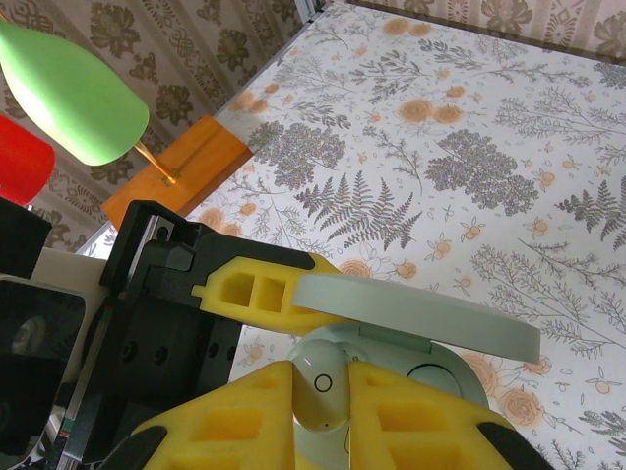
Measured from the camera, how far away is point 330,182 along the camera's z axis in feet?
1.586

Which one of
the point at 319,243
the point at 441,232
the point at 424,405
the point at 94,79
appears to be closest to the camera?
the point at 424,405

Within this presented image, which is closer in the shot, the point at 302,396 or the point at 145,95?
the point at 302,396

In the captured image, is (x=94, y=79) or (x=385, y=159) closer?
(x=94, y=79)

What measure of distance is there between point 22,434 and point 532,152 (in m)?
0.471

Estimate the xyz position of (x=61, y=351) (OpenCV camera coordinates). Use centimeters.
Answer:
(-7.2, 3.3, 10.9)

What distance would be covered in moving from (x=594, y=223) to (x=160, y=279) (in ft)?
1.307

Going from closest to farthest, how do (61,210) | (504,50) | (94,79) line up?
1. (94,79)
2. (504,50)
3. (61,210)

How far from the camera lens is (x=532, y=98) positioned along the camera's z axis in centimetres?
45.0

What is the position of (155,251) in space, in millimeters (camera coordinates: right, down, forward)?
(-53, 6, 130)

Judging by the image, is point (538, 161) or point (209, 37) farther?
point (209, 37)

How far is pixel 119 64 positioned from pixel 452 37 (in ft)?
1.569

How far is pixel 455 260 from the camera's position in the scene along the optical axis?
1.273 feet

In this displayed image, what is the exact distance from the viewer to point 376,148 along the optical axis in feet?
1.596

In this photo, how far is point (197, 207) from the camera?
1.754 ft

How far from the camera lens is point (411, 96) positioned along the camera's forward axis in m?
0.510

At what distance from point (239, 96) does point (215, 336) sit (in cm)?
54.3

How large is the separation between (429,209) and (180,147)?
1.236ft

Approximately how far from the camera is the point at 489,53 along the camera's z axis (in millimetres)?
503

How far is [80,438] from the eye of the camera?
11.2 centimetres

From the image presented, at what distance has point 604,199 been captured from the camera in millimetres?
370

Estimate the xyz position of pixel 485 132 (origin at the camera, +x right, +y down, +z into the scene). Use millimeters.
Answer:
(203, -120, 448)

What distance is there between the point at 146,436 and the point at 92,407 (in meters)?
0.069
